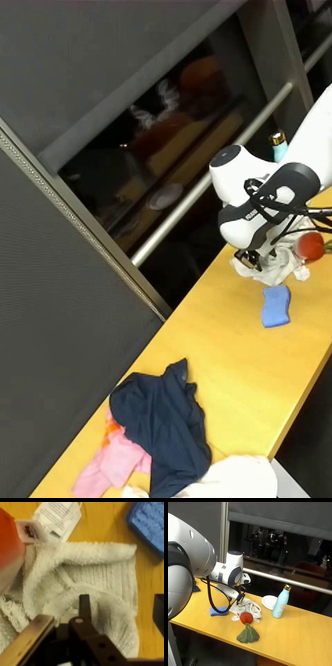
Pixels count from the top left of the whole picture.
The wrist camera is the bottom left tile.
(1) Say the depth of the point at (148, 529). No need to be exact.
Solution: It's roughly 7 inches from the lens.
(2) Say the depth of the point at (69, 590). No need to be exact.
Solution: It's roughly 8 inches from the lens.
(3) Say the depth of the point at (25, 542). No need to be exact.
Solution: It's roughly 7 inches from the lens.
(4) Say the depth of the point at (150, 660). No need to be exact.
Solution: It's roughly 4 inches from the lens.
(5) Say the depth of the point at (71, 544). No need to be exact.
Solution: It's roughly 8 inches from the lens.
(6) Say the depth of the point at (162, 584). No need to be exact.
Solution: It's roughly 9 inches from the lens.
